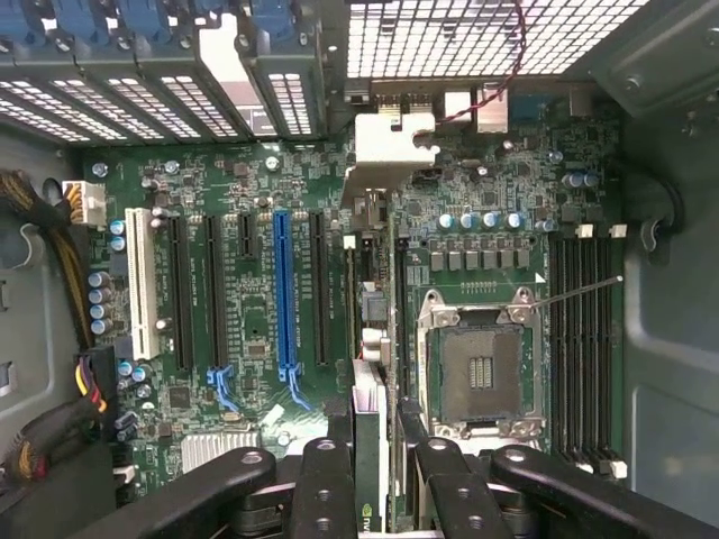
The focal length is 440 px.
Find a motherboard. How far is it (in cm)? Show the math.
Pixel: (245, 298)
Edges: (115, 351), (620, 301)
Span in pixels = √((620 - 115)² + (351 - 301)²) = 507 px
Actual span ≈ 30.9 cm
Distance = focal length · actual span / span in pixels = 440 · 30.9 / 507 = 26.8 cm
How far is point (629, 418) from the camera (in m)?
0.27
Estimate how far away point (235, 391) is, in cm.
26.5
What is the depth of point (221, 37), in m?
0.15
